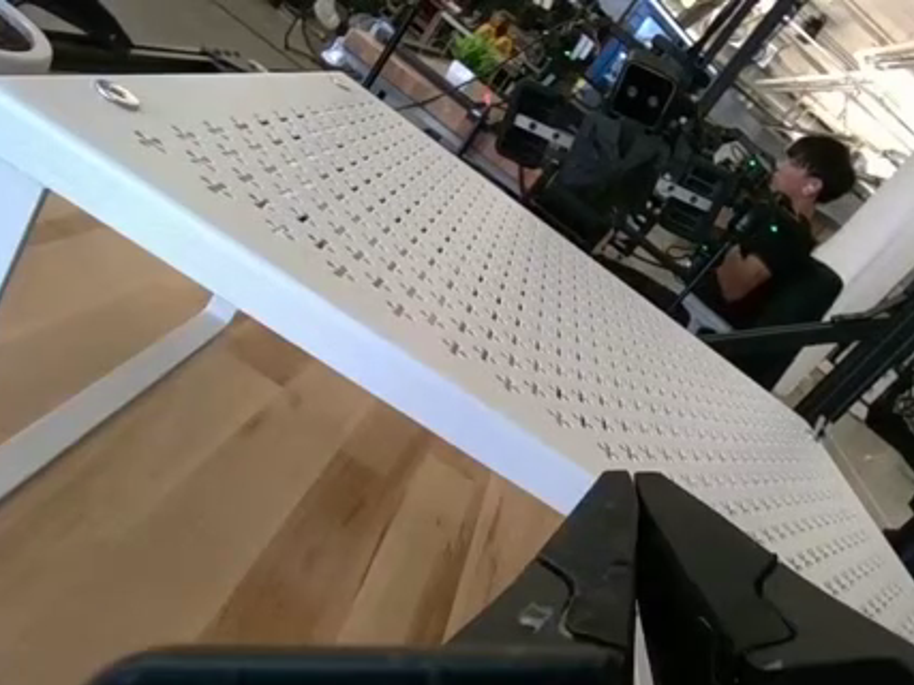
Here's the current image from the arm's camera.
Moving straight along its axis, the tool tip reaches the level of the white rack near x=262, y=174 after 3 in.
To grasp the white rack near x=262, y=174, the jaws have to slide left.
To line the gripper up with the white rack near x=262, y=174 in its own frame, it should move 3 in to the left and 2 in up.
